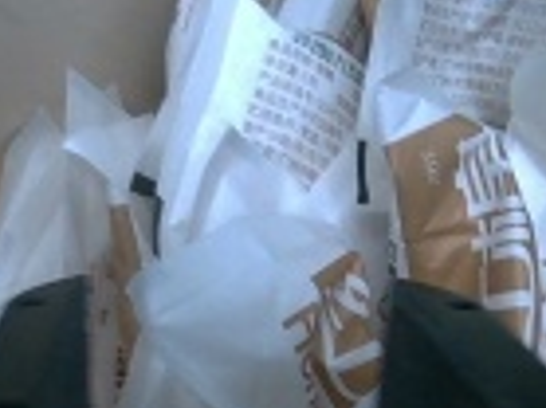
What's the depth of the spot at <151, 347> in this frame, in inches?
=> 4.1 in.
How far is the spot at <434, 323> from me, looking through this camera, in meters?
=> 0.088 m.
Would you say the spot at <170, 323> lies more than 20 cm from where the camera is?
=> No.
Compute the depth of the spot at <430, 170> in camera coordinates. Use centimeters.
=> 12.3 cm.
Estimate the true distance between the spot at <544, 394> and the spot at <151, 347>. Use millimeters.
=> 47 mm.
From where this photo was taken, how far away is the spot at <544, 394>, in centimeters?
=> 7.6 cm.
